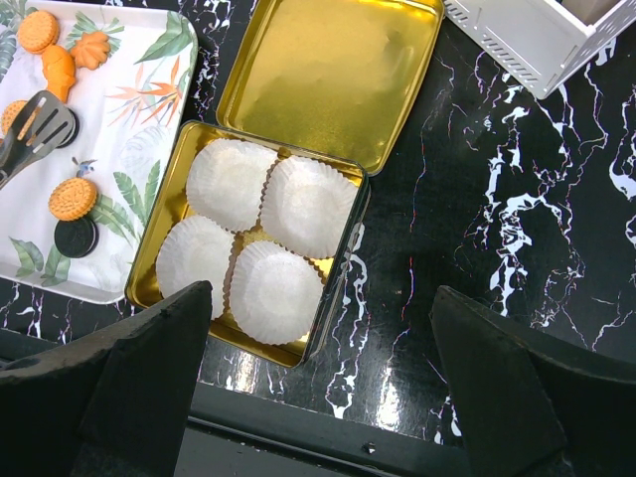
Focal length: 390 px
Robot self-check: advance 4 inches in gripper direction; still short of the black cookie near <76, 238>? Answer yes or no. yes
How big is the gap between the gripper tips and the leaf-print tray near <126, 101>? 37.2 centimeters
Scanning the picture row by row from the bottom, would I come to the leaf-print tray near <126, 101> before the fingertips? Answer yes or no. no
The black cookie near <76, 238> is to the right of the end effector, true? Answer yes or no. no
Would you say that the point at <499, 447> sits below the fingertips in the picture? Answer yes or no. yes
